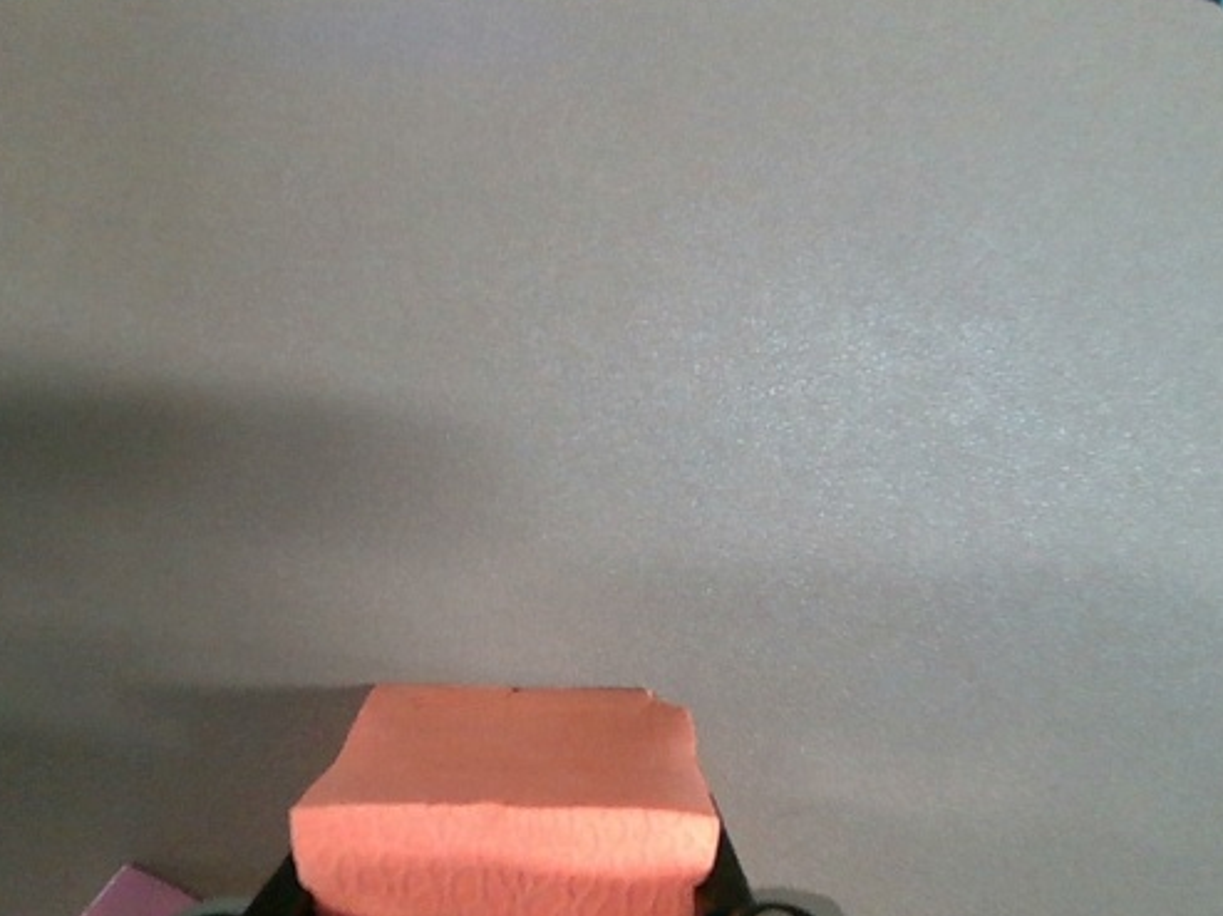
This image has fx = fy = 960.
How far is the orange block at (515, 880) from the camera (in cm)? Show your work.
True size ≈ 5.0 cm
Endpoints: (301, 880), (700, 880)
Size in the image = 700 - 301 = 399 px
Distance from the camera = focal length · true size / size in the image = 960 · 5.0 / 399 = 12.0 cm
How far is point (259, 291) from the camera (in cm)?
17.7
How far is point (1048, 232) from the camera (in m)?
0.187
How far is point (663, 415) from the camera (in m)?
0.183
